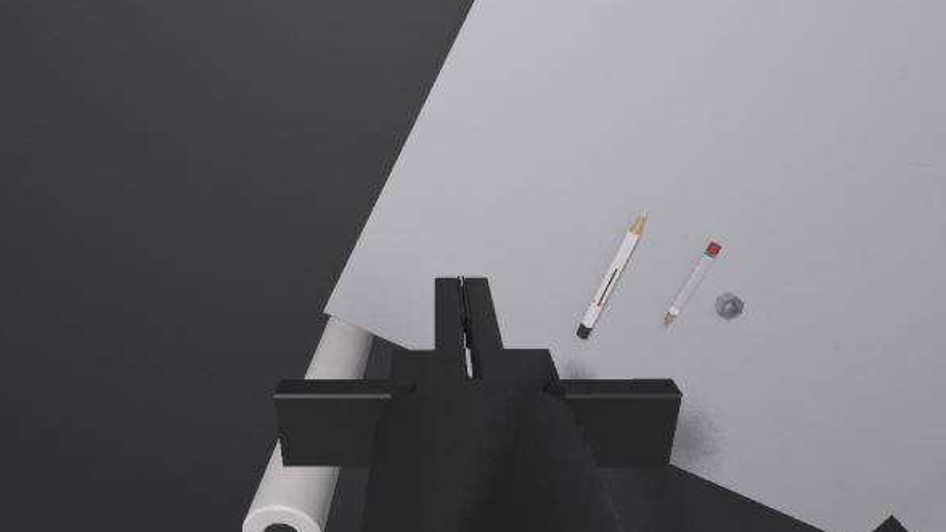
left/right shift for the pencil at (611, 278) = 15.1 centimeters to the right
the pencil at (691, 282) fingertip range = 34.7 centimeters
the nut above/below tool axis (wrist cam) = 14.1 centimeters down
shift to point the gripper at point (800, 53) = 27.8 centimeters to the right, then 7.5 centimeters up
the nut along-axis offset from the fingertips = 23.2 centimeters
